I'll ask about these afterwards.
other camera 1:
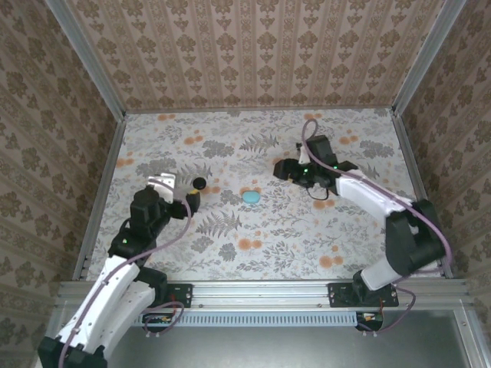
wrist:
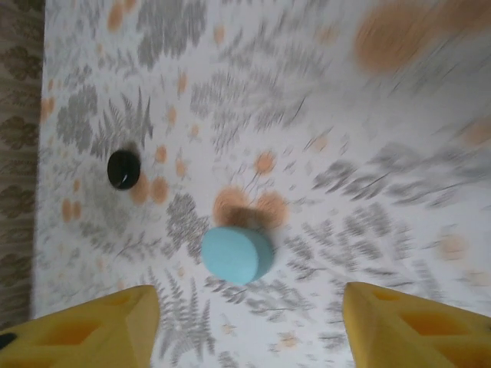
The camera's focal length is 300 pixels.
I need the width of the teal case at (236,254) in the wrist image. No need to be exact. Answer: 42 millimetres
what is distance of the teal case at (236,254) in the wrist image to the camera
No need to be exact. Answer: 226 millimetres
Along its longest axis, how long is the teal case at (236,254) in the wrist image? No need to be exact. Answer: 61 millimetres
